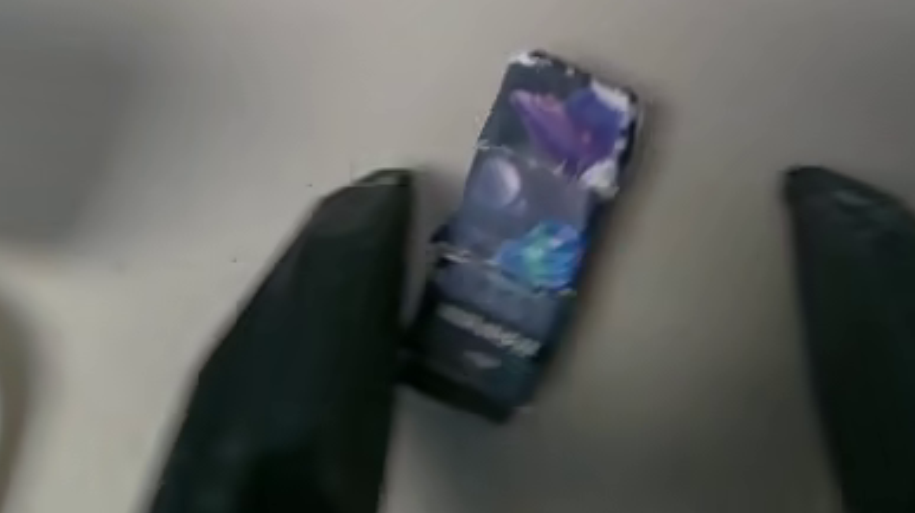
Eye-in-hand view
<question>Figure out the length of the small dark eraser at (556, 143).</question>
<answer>43 mm.</answer>
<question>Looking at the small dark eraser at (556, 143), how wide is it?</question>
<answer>17 mm.</answer>
